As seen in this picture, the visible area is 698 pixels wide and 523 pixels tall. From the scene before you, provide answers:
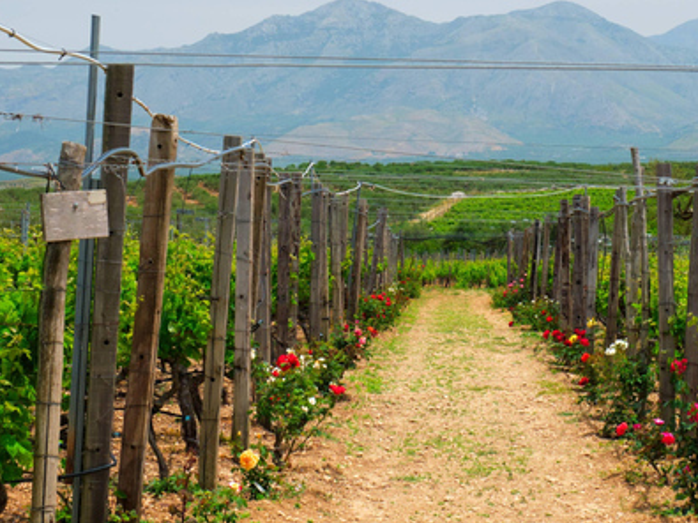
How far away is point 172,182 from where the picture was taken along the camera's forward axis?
552cm

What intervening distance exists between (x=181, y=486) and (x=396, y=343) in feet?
36.4

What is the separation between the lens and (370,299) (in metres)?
19.3

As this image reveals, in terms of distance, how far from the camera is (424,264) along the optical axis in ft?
151

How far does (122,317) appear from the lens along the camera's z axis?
6893 mm

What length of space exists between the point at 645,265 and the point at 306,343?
4.70 meters

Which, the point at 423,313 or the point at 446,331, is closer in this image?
the point at 446,331

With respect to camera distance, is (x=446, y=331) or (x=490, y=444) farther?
(x=446, y=331)

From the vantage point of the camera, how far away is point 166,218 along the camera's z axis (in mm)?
5508

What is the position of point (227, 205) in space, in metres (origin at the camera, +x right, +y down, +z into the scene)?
(-0.87, -0.40, 7.37)

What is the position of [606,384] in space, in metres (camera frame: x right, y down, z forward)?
(2.83, 1.34, 11.21)

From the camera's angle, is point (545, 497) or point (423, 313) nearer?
point (545, 497)

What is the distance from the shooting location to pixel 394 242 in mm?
34100

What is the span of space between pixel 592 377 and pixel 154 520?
661 centimetres

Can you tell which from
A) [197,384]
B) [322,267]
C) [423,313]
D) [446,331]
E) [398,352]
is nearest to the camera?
[197,384]

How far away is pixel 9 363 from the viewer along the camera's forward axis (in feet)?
16.7

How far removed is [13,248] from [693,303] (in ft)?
21.1

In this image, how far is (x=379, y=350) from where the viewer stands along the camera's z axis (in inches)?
658

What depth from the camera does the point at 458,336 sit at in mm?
19445

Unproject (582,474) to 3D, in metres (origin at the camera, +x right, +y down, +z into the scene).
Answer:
(1.90, 1.73, 8.37)

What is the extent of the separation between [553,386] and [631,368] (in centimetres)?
313

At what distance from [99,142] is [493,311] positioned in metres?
23.2

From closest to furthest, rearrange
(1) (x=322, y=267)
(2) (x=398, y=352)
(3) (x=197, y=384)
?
(3) (x=197, y=384)
(1) (x=322, y=267)
(2) (x=398, y=352)
